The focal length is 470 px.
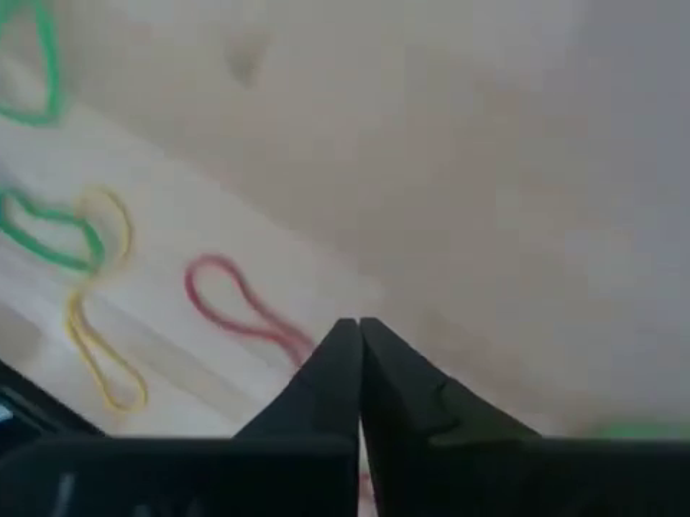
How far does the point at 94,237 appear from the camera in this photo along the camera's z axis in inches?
9.25

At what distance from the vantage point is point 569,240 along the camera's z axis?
0.186 metres

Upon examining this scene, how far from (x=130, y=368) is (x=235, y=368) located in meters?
0.067

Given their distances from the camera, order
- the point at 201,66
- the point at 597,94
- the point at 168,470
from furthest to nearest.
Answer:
the point at 201,66, the point at 597,94, the point at 168,470

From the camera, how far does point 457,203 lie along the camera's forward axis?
191 mm

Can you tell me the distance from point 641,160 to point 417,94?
83 mm

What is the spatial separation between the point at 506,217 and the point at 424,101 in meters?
0.056

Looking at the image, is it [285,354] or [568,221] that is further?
[285,354]

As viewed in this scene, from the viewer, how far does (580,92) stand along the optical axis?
170 millimetres

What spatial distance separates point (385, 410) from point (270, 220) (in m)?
0.146

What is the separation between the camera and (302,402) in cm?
6.3

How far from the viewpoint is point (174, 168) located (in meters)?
0.213

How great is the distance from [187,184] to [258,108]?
5.0 cm

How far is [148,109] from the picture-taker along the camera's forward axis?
207 mm

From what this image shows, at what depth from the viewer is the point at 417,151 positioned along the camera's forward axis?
0.188 meters

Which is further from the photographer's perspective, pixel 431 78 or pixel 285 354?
pixel 285 354

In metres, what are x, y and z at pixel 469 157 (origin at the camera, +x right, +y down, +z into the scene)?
(0.048, -0.039, 0.185)

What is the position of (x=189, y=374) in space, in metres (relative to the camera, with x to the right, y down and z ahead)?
(-0.086, 0.063, 0.249)

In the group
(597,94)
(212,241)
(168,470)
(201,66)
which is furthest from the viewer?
(212,241)

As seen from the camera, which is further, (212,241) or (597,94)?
(212,241)

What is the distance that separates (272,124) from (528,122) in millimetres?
101

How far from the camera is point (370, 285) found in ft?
0.689

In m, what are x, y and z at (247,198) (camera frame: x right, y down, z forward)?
(-0.045, -0.027, 0.210)
